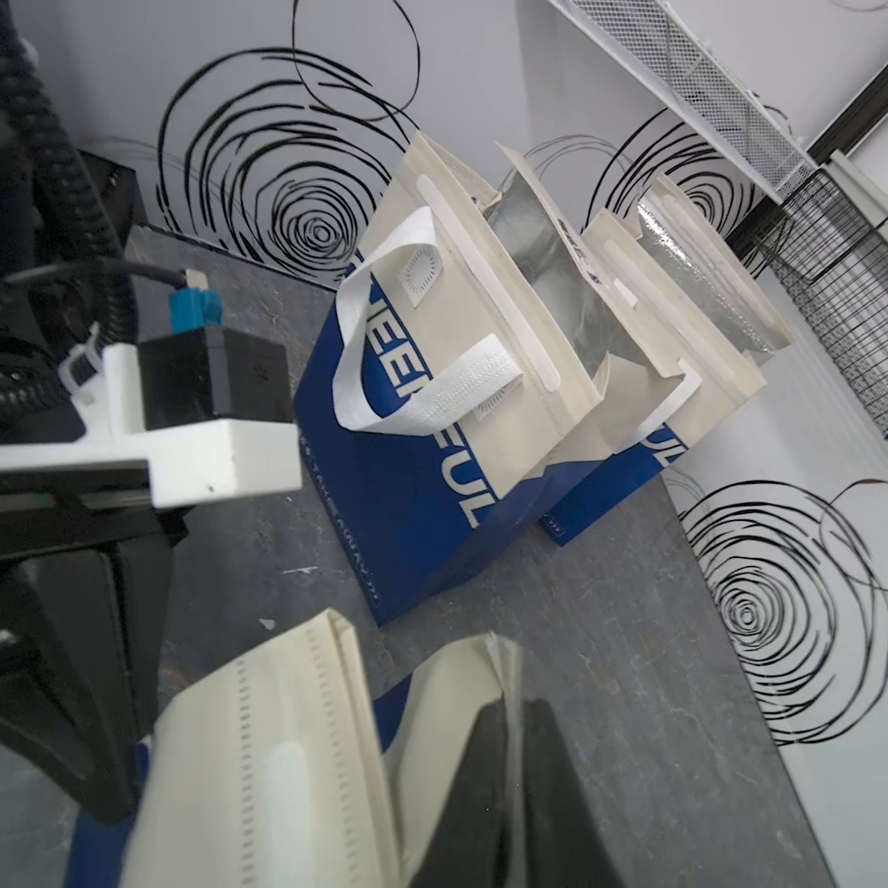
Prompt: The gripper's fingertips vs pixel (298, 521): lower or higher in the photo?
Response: The gripper's fingertips are lower in the photo.

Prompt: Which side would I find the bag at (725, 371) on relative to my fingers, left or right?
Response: Pretty sure it's right.

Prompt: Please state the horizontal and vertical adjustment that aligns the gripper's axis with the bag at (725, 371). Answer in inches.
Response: Move the gripper 6.8 inches to the right and 2.0 inches down.

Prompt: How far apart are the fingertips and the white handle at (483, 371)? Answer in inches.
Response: Around 7.4 inches, I'd say.

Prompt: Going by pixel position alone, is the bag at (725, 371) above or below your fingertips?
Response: The bag at (725, 371) appears above the fingertips in the camera image.

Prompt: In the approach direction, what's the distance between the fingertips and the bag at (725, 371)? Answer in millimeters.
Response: Approximately 341 millimeters.

